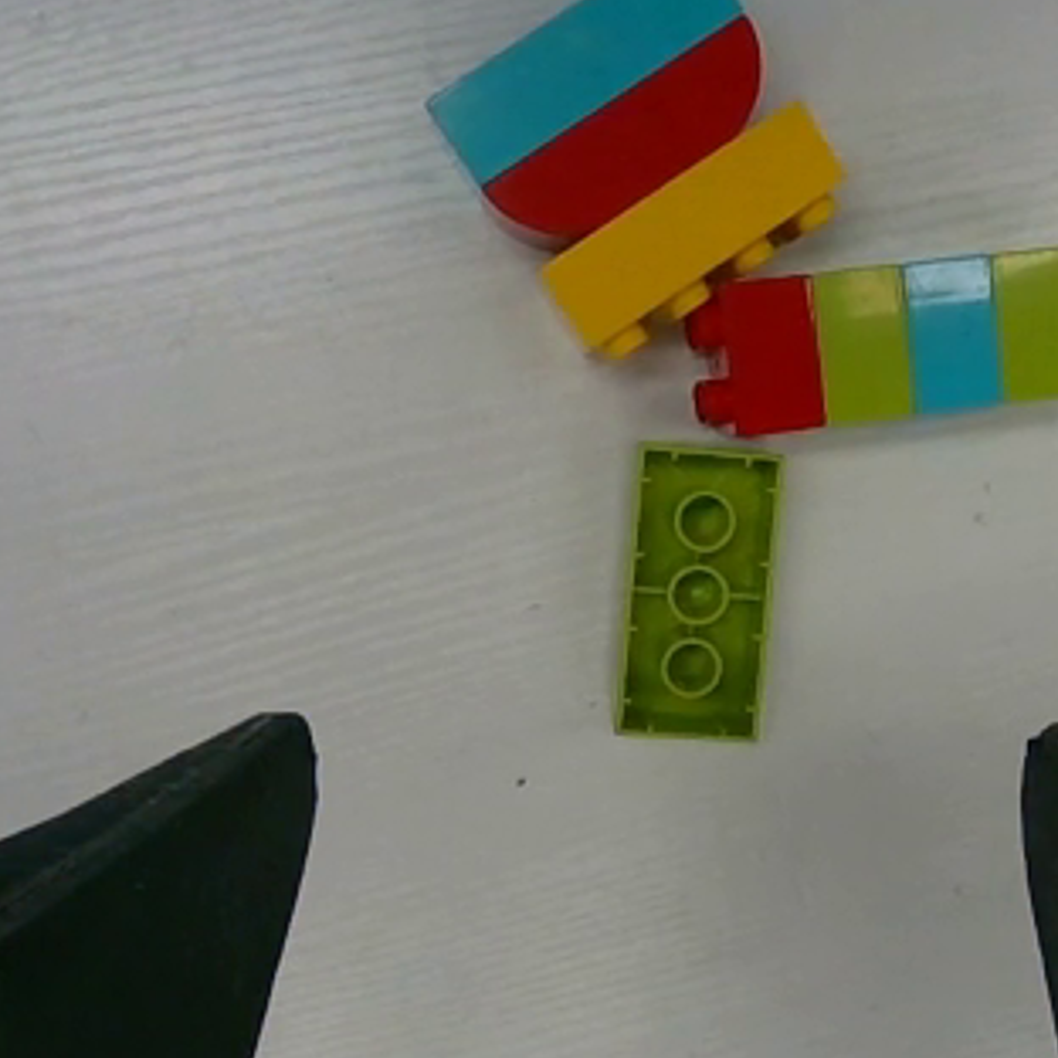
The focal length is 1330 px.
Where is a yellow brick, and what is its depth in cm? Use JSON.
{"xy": [723, 211], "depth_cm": 26.4}
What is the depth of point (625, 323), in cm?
26.5
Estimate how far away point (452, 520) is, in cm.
29.5
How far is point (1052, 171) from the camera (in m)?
0.302
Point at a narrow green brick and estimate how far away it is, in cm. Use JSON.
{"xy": [1039, 279], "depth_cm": 27.3}
